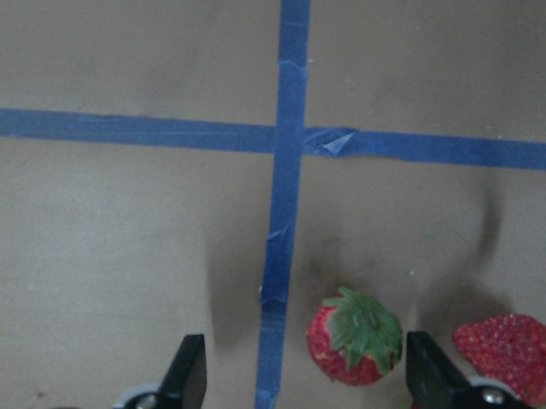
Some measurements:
The camera sees the surface at (464, 336) at a depth of 5.8 in.
From the surface at (8, 28) to the surface at (464, 336) it is 7.8 in.
From the viewpoint of this photo, the surface at (53, 276) is 6.0 in away.
Measured from the camera, the surface at (427, 117) is 5.6 in away.
